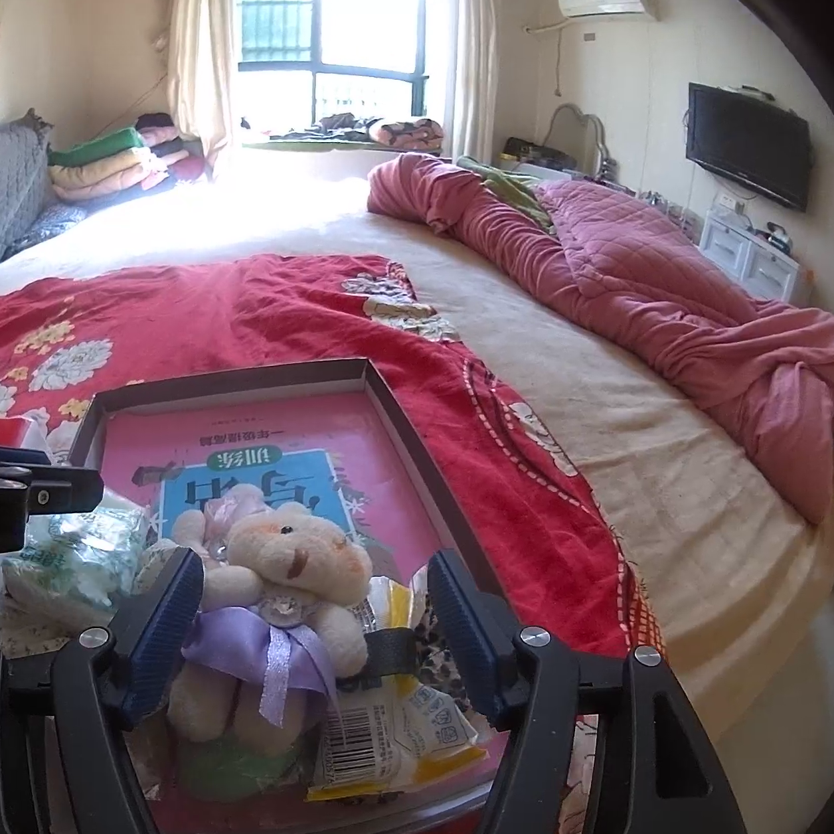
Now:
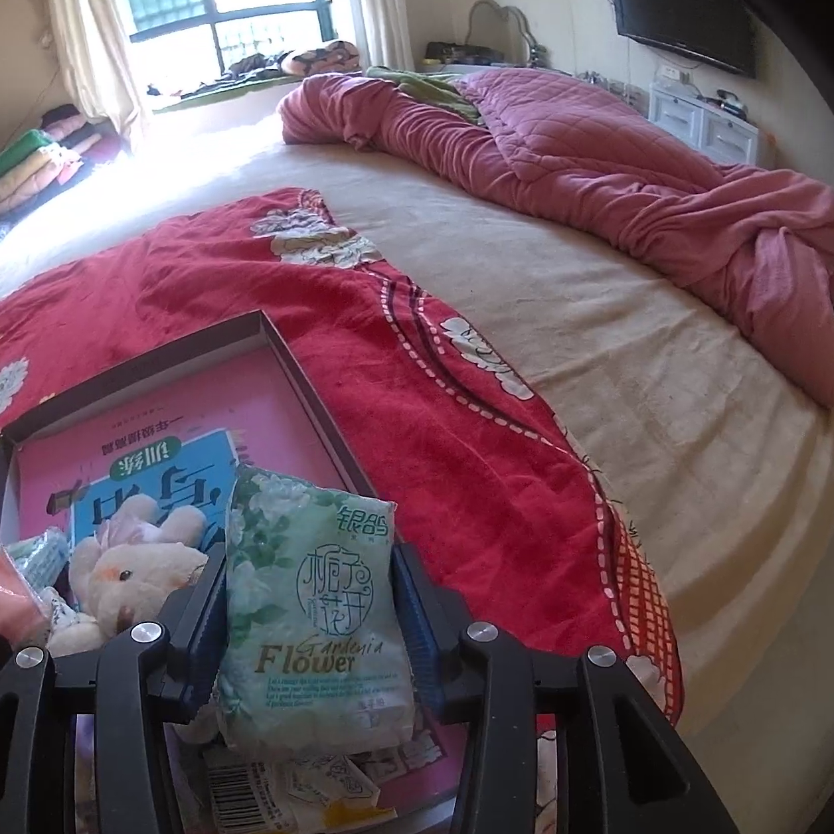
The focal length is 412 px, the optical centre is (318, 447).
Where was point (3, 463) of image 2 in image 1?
[91, 427]
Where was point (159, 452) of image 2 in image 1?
[259, 455]
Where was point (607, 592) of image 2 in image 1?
[622, 626]
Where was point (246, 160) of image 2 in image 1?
[332, 217]
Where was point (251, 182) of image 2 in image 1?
[338, 241]
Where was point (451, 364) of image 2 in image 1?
[518, 439]
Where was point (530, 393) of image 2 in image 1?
[574, 472]
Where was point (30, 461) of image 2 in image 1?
[117, 433]
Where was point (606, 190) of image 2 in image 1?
[653, 315]
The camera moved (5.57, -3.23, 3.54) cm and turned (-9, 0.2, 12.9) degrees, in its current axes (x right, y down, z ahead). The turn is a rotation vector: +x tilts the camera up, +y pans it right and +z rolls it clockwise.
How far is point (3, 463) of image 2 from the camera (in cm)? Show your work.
In image 1: (91, 427)
Lens distortion: too large to triangulate
Depth ≈ 23.4 cm
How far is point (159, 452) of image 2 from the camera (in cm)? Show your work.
In image 1: (259, 455)
Lens distortion: too large to triangulate
Depth ≈ 24.4 cm
